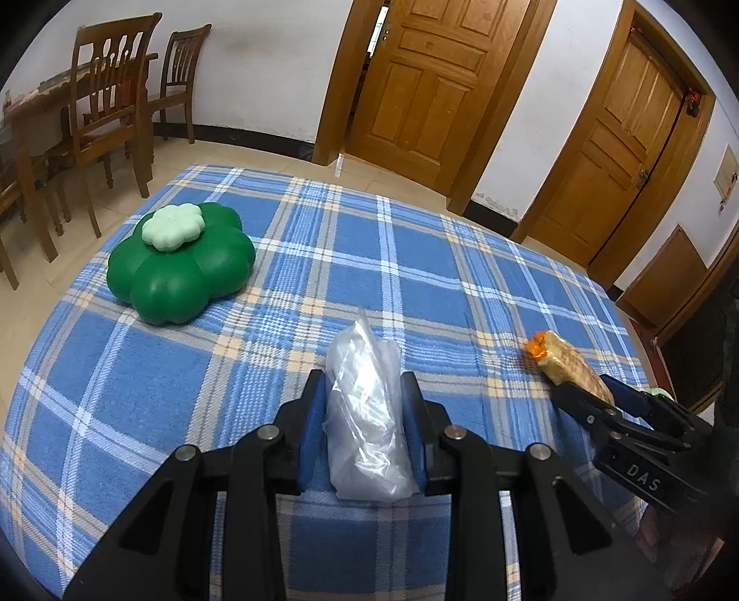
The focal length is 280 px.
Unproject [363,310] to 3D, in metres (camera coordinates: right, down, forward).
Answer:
(-0.001, 0.003, 0.169)

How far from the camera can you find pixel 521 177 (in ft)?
4.384

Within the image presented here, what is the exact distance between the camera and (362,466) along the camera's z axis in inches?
3.41

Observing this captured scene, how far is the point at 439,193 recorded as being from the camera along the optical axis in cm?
176.3

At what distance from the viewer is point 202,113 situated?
1.420m

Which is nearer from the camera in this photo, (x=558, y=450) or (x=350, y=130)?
(x=558, y=450)

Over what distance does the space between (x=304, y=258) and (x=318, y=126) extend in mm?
1646

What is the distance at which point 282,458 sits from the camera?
6.8 centimetres

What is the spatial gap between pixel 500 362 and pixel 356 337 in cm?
11.2

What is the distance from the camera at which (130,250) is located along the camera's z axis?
0.117 meters

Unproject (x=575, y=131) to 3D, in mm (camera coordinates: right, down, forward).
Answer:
(1164, -965, 1024)

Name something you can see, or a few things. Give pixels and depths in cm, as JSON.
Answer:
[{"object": "plaid tablecloth", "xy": [415, 258], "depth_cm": 21.8}]

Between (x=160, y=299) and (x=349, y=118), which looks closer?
(x=160, y=299)

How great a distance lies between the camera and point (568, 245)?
5.702 feet

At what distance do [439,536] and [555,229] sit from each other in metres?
2.188

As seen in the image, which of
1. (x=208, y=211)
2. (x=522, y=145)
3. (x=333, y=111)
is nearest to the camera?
(x=208, y=211)

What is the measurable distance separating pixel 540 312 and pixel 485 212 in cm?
156.1

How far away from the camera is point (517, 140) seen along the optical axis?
3.904 ft
